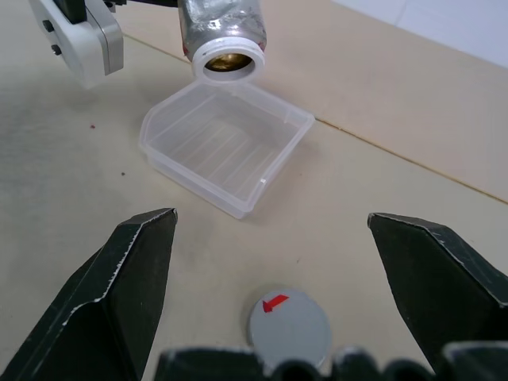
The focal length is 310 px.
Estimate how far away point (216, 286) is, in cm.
18.7
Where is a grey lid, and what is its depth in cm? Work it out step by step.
Position in the image: (288, 329)
Edge pixels: (247, 330), (329, 327)
Apparent size = √((329 - 247)² + (330 - 327)²) = 82 px
Physical size ≈ 4.8 cm
Depth = focal length · physical size / apparent size = 310 · 4.8 / 82 = 18.1 cm
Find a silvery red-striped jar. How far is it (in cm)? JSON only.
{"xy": [222, 32], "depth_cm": 18.9}
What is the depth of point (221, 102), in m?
0.309
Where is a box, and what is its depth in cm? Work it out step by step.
Position in the image: (225, 146)
Edge pixels: (164, 100), (279, 169)
Apparent size = √((279 - 164)² + (169 - 100)²) = 134 px
Physical size ≈ 11.6 cm
Depth = focal length · physical size / apparent size = 310 · 11.6 / 134 = 26.8 cm
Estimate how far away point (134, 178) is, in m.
0.227
